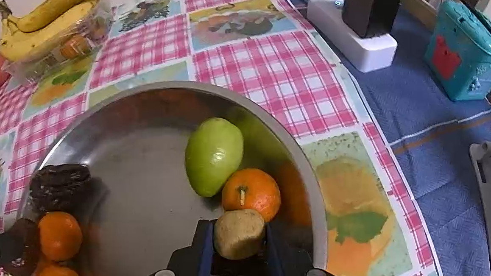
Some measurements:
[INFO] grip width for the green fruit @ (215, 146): 0.048 m.
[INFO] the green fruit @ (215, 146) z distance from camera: 0.163 m.
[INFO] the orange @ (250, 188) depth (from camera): 0.151 m.
